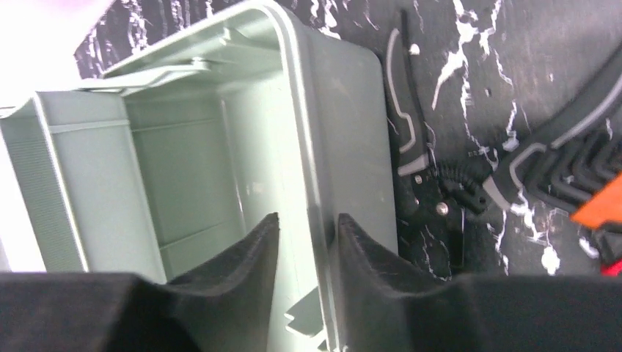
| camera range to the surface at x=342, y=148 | 16.5 centimetres |
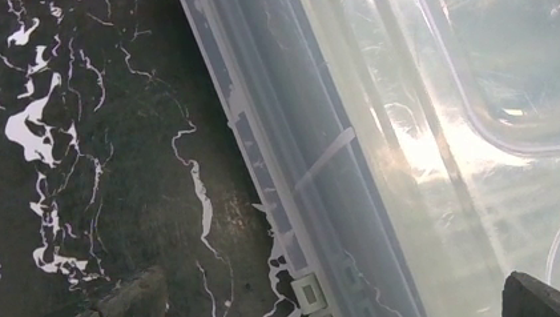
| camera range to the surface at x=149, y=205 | 36.6 centimetres |
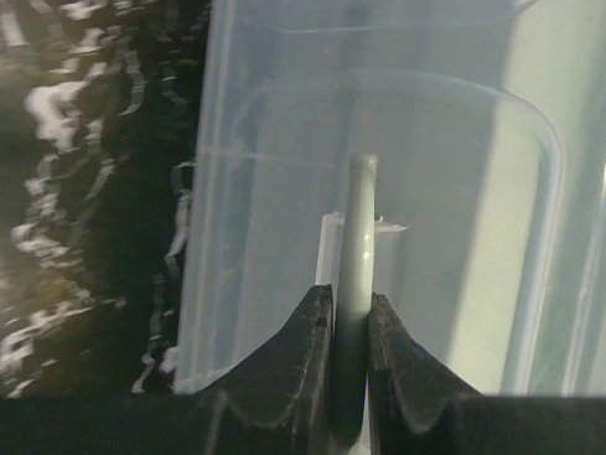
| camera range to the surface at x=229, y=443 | 3.7 centimetres |
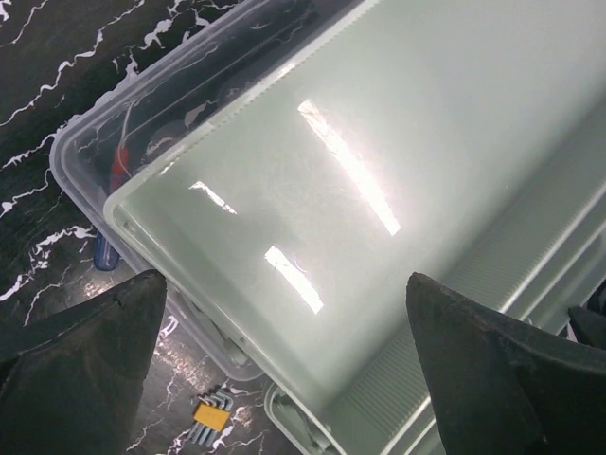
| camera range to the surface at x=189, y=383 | 40.3 centimetres |
